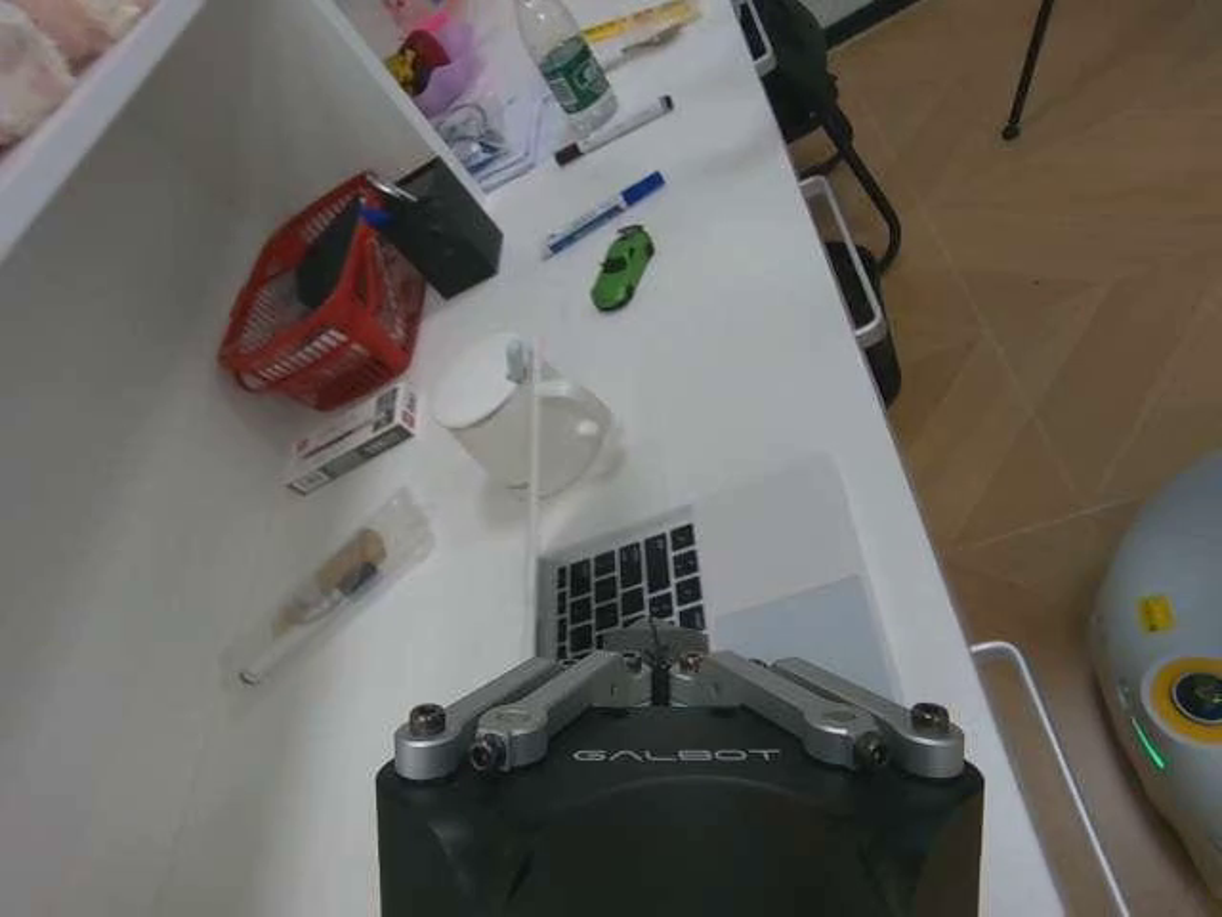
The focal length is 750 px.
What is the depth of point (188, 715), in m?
0.608
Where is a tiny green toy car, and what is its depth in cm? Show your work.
Pixel: (631, 253)
Opposite edges: (601, 311), (642, 228)
Span in pixels = √((642 − 601)² + (311 − 228)²) = 93 px
True span ≈ 8.4 cm
Depth = focal length × true span / span in pixels = 750 × 8.4 / 93 = 67.7 cm
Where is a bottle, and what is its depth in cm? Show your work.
Pixel: (566, 62)
Opposite edges: (542, 73), (589, 47)
Span in pixels = √((589 − 542)² + (73 − 47)²) = 54 px
True span ≈ 5.7 cm
Depth = focal length × true span / span in pixels = 750 × 5.7 / 54 = 79.2 cm
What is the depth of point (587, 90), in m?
0.818
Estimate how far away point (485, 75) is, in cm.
116.6
